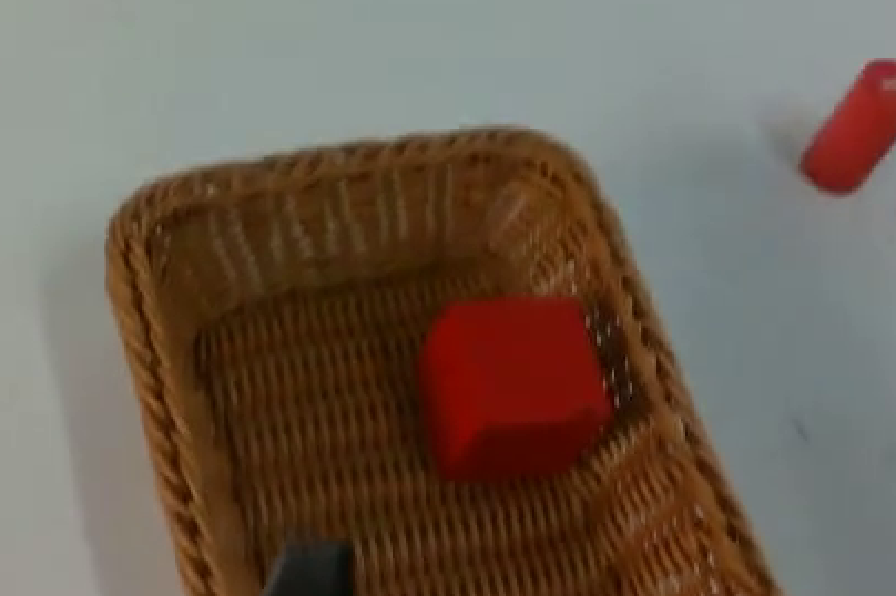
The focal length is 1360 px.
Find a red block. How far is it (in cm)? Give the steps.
Pixel: (511, 377)
Opposite edges: (504, 299), (525, 475)
Size in the image = √((525 − 504)² + (475 − 299)²) = 177 px
True size ≈ 6.5 cm
Depth = focal length × true size / size in the image = 1360 × 6.5 / 177 = 49.9 cm
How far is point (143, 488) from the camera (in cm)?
49.7
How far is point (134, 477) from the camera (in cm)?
50.0
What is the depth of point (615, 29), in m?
0.654
